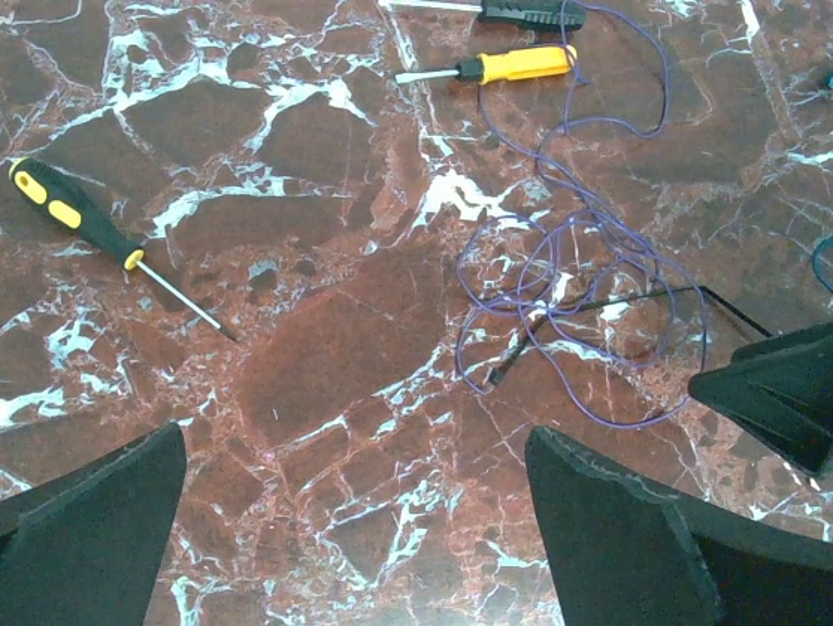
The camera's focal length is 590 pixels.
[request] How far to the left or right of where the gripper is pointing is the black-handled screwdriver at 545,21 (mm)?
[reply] 137 mm right.
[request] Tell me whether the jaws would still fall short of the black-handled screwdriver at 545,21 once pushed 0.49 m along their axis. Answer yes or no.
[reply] No.
